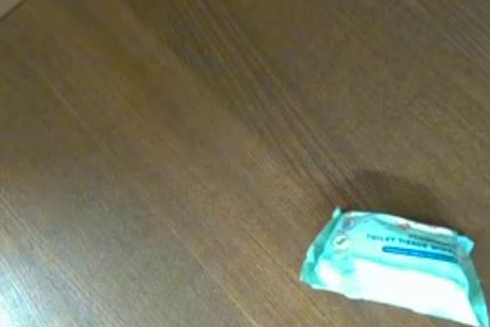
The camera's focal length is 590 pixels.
The physical length of the teal wipes packet comes to roughly 11.2 centimetres.
The real width of the teal wipes packet is roughly 5.7 centimetres.
